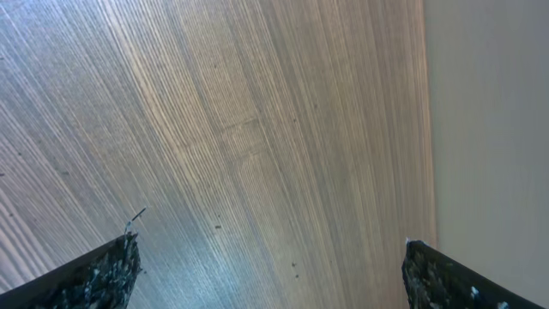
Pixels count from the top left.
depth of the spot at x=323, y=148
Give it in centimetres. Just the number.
35.5
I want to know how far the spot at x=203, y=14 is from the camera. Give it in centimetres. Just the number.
25.4
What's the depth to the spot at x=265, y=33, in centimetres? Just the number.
28.6
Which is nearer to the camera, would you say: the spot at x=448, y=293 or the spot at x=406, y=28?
spot at x=448, y=293
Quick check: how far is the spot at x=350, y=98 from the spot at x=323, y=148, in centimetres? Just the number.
7.3
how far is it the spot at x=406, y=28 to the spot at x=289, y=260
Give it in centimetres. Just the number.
35.1
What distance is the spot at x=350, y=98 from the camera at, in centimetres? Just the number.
35.8
